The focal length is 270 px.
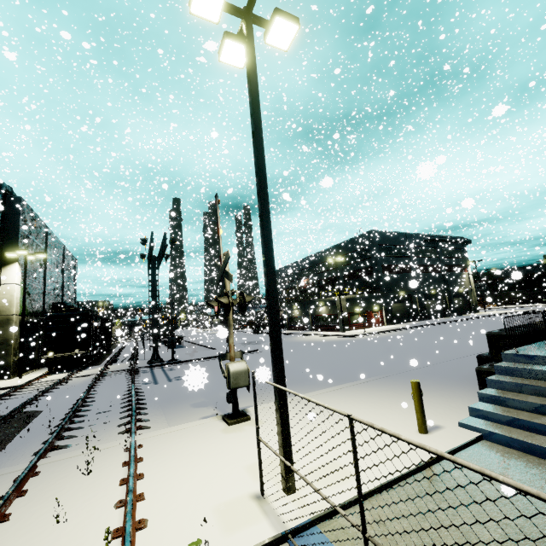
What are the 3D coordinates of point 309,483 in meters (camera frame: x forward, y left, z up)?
(3.35, -0.44, -2.58)

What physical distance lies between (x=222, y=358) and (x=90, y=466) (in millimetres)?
3845

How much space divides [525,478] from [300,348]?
21.4 meters

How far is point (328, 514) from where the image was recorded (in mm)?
4176

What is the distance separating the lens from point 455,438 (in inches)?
237

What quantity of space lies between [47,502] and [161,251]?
16.9 metres

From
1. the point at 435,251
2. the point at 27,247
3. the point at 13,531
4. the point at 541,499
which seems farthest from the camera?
the point at 435,251

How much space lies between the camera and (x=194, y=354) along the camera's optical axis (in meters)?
26.5

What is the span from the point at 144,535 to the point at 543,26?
1802 cm

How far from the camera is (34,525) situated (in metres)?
4.45

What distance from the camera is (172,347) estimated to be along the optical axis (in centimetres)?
2314

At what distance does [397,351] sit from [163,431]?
53.8 feet

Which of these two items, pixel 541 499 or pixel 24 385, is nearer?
pixel 541 499

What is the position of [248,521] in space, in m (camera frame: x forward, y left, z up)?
(4.09, 0.36, -3.72)

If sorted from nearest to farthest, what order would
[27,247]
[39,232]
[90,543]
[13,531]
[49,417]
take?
[90,543] → [13,531] → [49,417] → [27,247] → [39,232]

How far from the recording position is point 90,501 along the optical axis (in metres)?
4.94

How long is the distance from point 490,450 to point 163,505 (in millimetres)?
6459

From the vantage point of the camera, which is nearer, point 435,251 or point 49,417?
point 49,417

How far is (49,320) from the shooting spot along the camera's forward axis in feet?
74.2

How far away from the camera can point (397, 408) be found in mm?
8039

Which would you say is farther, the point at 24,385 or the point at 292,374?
the point at 24,385

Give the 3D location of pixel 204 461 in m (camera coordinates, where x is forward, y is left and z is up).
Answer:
(6.01, 1.51, -4.14)

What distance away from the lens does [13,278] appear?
72.8 feet
